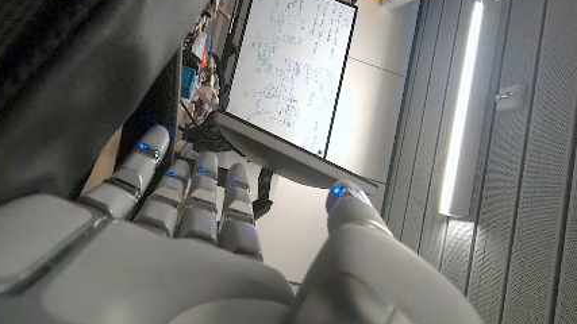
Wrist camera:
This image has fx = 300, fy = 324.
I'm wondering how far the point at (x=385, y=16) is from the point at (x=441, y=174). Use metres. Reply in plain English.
My estimate is 1.39 m.
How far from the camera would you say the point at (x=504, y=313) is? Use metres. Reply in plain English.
That's 1.52 m.
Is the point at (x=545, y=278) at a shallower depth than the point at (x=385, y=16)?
Yep.
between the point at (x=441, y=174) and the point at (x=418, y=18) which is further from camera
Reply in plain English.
That's the point at (x=418, y=18).
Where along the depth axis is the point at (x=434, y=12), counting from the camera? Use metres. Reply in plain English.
Depth: 2.59 m.
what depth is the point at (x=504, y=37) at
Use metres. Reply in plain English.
That's 1.92 m.
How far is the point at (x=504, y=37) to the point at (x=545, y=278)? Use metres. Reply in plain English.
My estimate is 1.27 m.
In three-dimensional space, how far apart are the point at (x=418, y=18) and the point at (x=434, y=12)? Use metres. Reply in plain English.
About 0.20 m apart.
